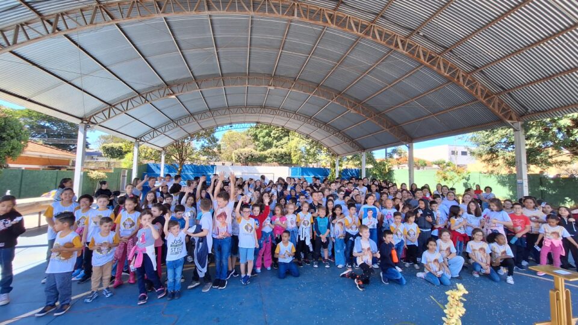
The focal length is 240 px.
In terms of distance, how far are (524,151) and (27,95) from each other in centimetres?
1819

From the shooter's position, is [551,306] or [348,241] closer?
[551,306]

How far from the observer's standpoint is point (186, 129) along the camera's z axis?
63.3 ft

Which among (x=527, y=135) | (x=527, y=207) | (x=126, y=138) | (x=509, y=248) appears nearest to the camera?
(x=509, y=248)

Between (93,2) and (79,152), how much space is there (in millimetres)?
6982

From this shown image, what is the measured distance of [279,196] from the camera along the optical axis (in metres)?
7.24

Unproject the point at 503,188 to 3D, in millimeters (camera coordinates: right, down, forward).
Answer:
(12925, 1577, 14633)

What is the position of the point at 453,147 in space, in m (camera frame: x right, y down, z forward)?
(28.51, -2.67, 42.22)

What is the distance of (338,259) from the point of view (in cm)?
496

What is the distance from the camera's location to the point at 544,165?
43.6 ft

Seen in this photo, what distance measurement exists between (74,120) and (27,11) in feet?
21.6

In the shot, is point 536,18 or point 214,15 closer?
point 536,18

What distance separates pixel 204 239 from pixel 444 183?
18.4 meters

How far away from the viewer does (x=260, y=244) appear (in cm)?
468

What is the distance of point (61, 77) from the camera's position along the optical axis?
859 centimetres

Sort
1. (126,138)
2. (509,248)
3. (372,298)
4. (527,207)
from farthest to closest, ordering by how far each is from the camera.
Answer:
(126,138), (527,207), (509,248), (372,298)

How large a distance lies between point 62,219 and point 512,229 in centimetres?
794

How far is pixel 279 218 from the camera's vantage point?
488cm

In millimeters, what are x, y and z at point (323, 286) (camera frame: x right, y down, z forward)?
(568, 2075, 4055)

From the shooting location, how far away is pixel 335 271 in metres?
4.68

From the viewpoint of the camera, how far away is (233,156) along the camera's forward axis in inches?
1267

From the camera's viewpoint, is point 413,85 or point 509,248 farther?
point 413,85

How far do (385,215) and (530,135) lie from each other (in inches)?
522
